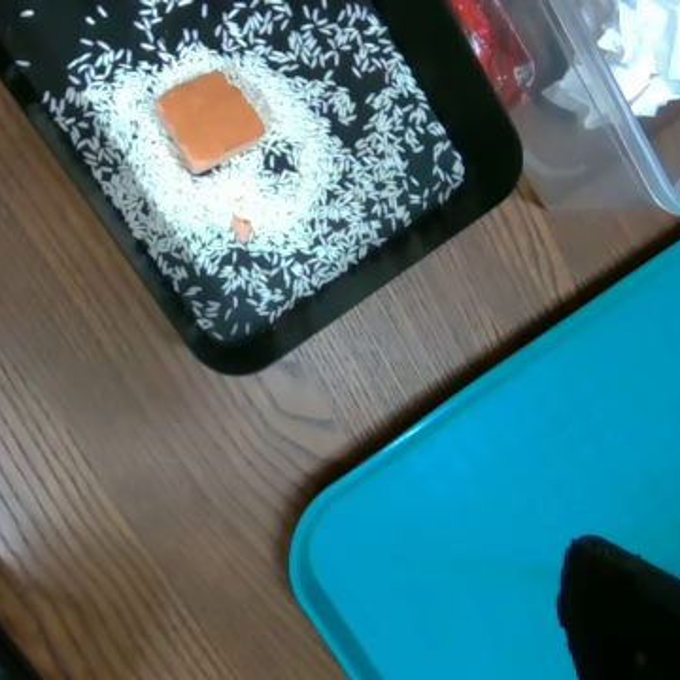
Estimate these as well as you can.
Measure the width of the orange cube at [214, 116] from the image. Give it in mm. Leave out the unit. 39
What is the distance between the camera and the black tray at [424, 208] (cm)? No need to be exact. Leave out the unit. 33
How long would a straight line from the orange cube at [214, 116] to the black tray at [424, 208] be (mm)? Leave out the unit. 122
